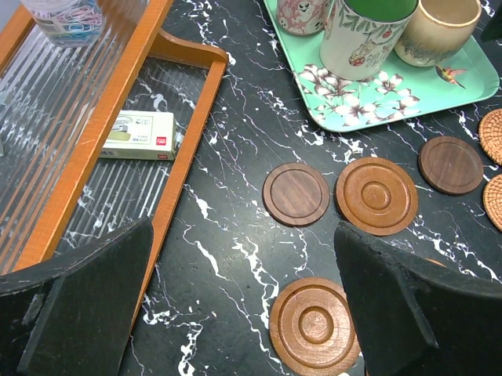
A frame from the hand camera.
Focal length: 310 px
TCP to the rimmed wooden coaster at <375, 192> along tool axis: 182 mm
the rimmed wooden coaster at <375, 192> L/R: Right
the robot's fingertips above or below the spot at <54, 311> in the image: Above
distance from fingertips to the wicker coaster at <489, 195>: 429 mm
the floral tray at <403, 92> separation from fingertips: 441 mm
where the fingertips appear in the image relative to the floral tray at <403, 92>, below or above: Below
